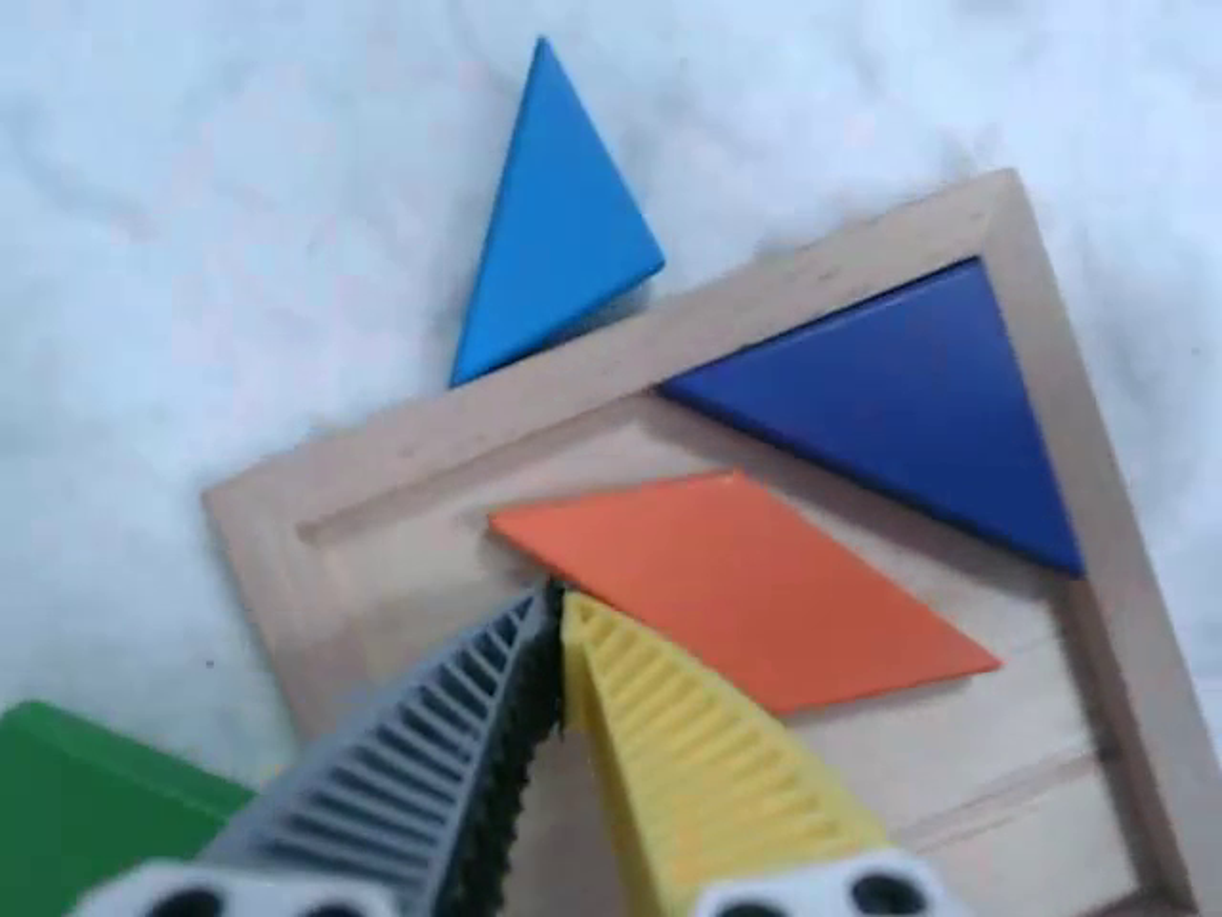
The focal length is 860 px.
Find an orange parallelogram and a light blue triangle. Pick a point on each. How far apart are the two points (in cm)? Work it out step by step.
Orange parallelogram: pixel (745, 581), depth ≈ 11.9 cm
Light blue triangle: pixel (554, 220), depth ≈ 11.5 cm
Difference across the image ≈ 5.5 cm
Depth difference = 11.9 - 11.5 = 0.4 cm
Total distance = √(difference across the image² + depth difference²) = √(5.5² + 0.4²) = 5.5 cm
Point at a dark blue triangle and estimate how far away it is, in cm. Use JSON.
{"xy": [898, 402], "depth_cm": 12.0}
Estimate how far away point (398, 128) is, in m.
0.12
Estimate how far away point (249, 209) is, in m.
0.12
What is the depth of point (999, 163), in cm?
12.9
